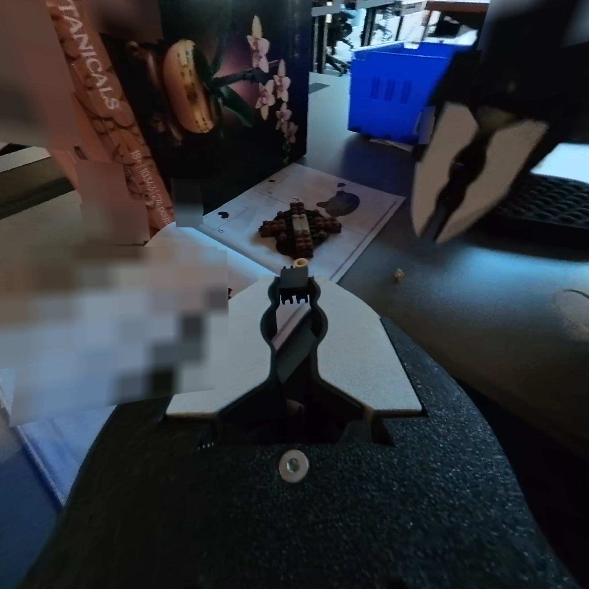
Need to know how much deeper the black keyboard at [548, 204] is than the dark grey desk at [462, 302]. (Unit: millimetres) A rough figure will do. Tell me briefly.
Just about 59 millimetres.
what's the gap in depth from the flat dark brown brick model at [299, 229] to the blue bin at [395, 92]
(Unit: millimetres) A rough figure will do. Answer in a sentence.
My estimate is 101 millimetres.
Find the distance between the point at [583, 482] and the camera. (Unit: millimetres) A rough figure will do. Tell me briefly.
Approximately 128 millimetres.
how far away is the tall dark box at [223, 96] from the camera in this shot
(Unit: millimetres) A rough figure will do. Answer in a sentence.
It's roughly 237 millimetres from the lens.
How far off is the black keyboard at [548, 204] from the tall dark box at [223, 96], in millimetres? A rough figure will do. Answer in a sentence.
It comes to 361 millimetres.
